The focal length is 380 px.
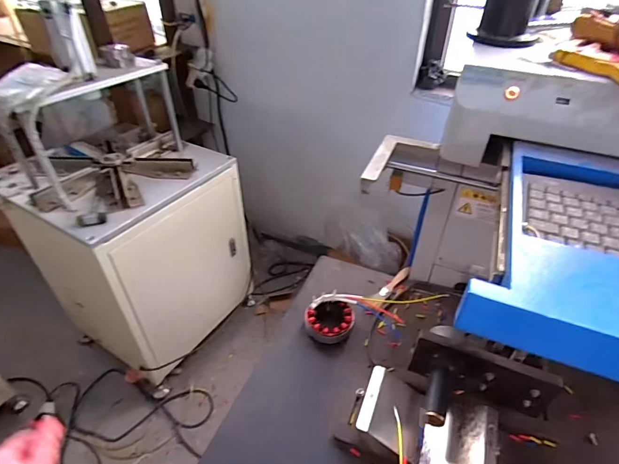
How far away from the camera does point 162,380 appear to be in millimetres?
1417

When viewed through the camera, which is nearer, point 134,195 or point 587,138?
point 587,138

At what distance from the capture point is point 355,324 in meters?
0.696

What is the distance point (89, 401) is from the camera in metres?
1.452

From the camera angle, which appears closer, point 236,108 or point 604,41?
point 604,41

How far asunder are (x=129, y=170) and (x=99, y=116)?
0.494 m

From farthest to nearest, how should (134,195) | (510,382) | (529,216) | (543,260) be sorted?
(134,195) > (510,382) > (529,216) > (543,260)

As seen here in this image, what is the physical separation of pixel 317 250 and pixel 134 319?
0.947 meters

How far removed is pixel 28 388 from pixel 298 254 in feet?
4.011

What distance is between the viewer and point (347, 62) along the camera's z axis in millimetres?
1680

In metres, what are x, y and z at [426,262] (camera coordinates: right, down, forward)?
(0.236, 0.061, 0.755)

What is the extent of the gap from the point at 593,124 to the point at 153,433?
60.16 inches

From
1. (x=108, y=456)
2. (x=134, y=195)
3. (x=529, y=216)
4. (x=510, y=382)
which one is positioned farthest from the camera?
(x=108, y=456)

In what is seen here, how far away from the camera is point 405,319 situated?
72.8 cm

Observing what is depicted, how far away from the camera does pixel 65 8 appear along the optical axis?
93.8 cm

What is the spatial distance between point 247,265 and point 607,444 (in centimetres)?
124.9

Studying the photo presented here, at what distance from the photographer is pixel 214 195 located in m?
1.286

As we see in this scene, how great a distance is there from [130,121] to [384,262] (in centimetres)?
120.1

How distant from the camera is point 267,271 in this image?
1.934 m

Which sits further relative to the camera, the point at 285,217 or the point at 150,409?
the point at 285,217

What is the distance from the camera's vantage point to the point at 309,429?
573mm

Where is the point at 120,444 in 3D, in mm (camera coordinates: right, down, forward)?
(-649, 730, 1315)

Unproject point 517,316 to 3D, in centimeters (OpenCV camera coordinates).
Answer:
(17.3, 7.0, 31.1)
